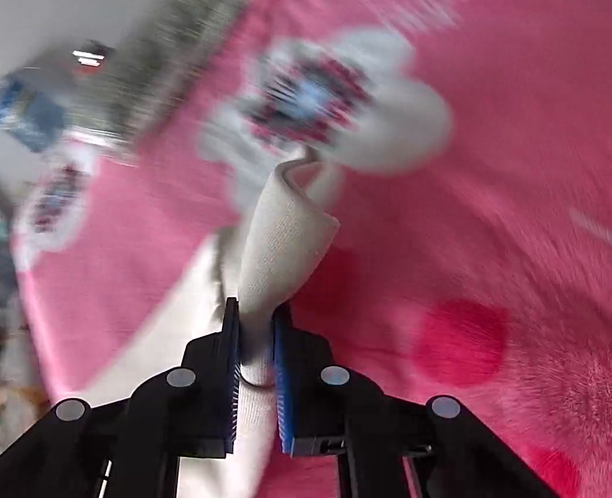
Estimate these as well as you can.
the point at (482, 451) depth estimate ... 0.06 m
distance from camera to the point at (102, 78) ... 0.45 m
the point at (102, 78)–the point at (414, 387) distance ... 0.57 m
distance from the point at (482, 451) to the point at (506, 152) ... 0.18 m
